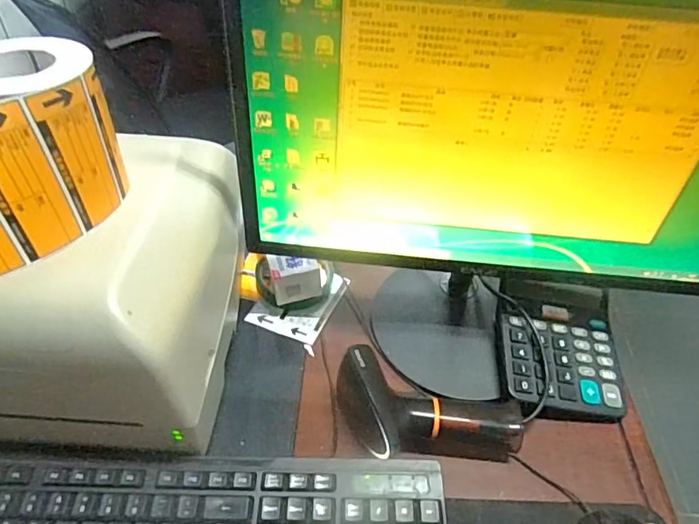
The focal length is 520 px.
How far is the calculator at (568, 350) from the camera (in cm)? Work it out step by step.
Endpoints: (560, 284), (560, 418)
Actual size: about 13.2 cm
Size in pixels = 418 - 284 = 134 px
Depth = focal length * actual size / size in pixels = 520 * 13.2 / 134 = 51.2 cm
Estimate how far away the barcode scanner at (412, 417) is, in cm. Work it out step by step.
Endpoints: (337, 380), (519, 451)
Actual size: about 16.6 cm
Size in pixels = sqrt((519 - 337)^2 + (451 - 380)^2) = 195 px
Depth = focal length * actual size / size in pixels = 520 * 16.6 / 195 = 44.3 cm
